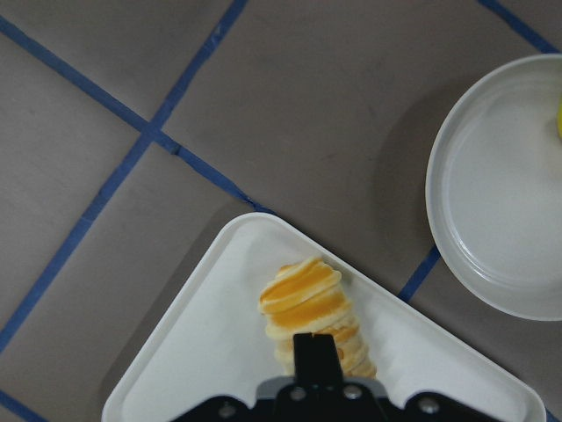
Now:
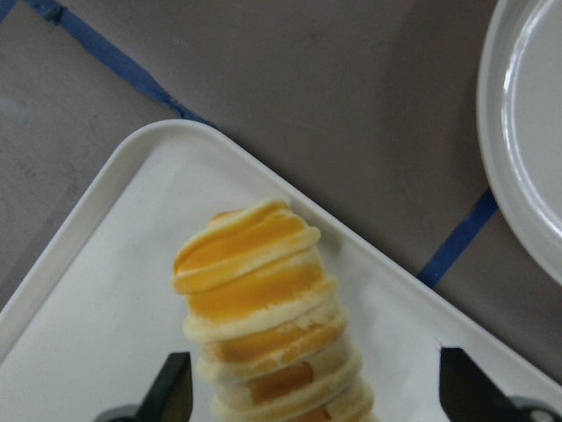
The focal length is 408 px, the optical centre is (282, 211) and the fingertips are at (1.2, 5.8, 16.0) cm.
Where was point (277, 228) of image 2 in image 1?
[318, 273]
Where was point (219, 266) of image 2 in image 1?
[290, 298]
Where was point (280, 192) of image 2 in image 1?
[316, 251]
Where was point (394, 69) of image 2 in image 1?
[378, 173]
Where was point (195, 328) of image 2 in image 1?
[275, 332]
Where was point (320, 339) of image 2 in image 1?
[346, 335]
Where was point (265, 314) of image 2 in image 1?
[316, 322]
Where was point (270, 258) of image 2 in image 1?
[317, 291]
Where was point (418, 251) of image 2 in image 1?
[398, 280]
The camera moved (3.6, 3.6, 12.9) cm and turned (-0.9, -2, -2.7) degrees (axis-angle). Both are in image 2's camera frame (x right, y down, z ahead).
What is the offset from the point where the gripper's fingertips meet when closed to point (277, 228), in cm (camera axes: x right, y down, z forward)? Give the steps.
Same point in image 1: (318, 273)
Lens distortion: small
Corrected for the turn = (318, 273) rotated by (0.9, 2, 2.7) degrees = (329, 269)
Disparity in x = 329 - 277 = 52 px
Pixels from centre = 329 - 282 = 47 px
Depth = (focal length · move right - pixels from centre · move ahead) / disparity = (408 · 3.6 - 47 · 12.9) / 52 = (1468.8 - 606.3) / 52 = 862.5 / 52 = 16.6 cm
Right of the camera = (x - centre x) · depth / focal length = (277 - 282) · 16.6 / 408 = -0.2 cm
Down from the camera = (y - centre y) · depth / focal length = (228 - 211) · 16.6 / 408 = 0.7 cm
From the fingertips = (right, down, depth) - fingertips = (-0.2, 0.7, 16.6) - (1.2, 5.8, 16.0) = (-1.4, -5.1, 0.6) cm
Between the fingers? no
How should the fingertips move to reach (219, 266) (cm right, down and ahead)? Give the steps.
Same point in image 1: (290, 298)
Lens distortion: small
Corrected for the turn = (290, 298) rotated by (0.9, 2, 2.7) degrees = (300, 292)
Disparity in x = 300 - 219 = 81 px
Pixels from centre = 300 - 282 = 18 px
Depth = (focal length · move right - pixels from centre · move ahead) / disparity = (408 · 3.6 - 18 · 12.9) / 81 = (1468.8 - 232.2) / 81 = 1236.6 / 81 = 15.3 cm
Right of the camera = (x - centre x) · depth / focal length = (219 - 282) · 15.3 / 408 = -2.4 cm
Down from the camera = (y - centre y) · depth / focal length = (266 - 211) · 15.3 / 408 = 2.1 cm
From the fingertips = (right, down, depth) - fingertips = (-2.4, 2.1, 15.3) - (1.2, 5.8, 16.0) = (-3.6, -3.7, -0.7) cm
Between the fingers? no
